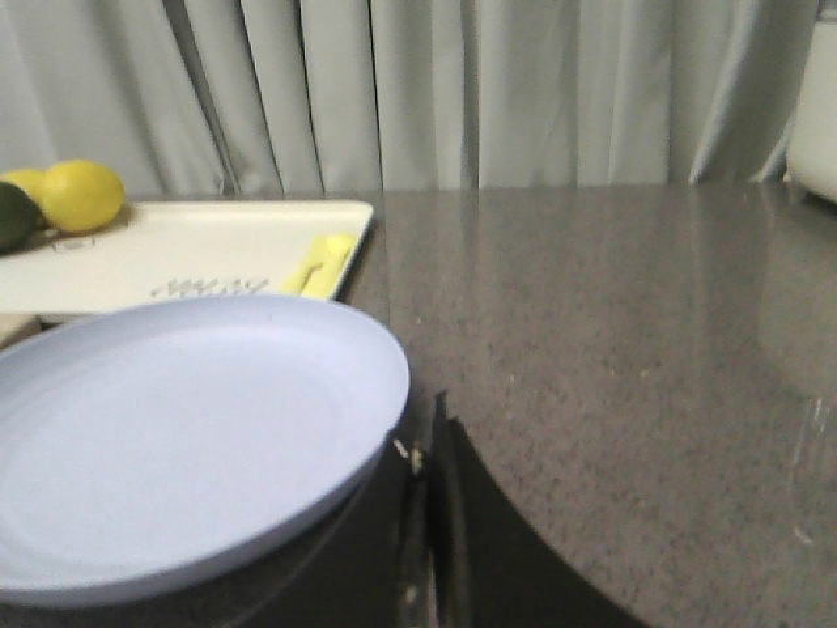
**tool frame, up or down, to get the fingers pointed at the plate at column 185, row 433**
down

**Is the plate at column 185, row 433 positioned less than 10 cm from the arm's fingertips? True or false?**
false

